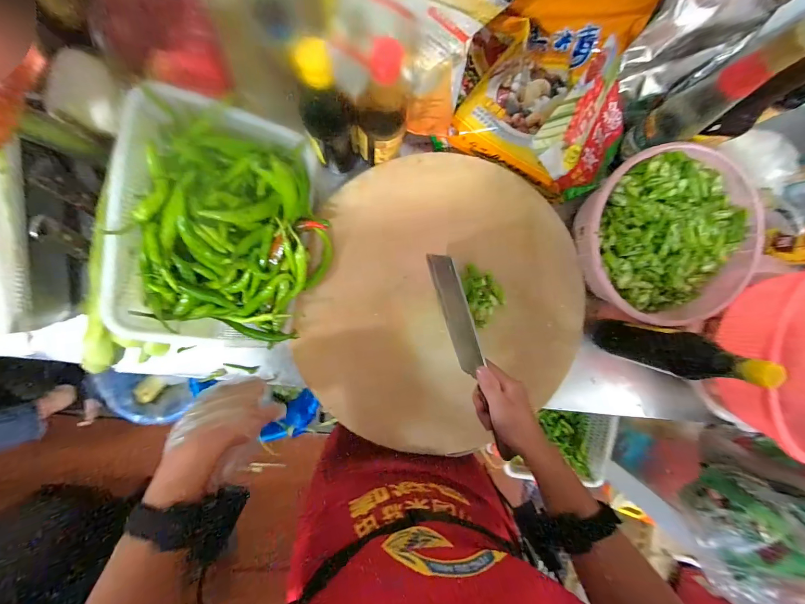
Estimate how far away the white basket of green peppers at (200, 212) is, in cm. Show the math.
Endpoints: (161, 84), (161, 340)
Real span ≈ 33.7 cm
Span in pixels = 340 − 84 = 256 px
Focal length ≈ 340 px
Distance from the camera = focal length × real span / span in pixels = 340 × 33.7 / 256 = 44.8 cm
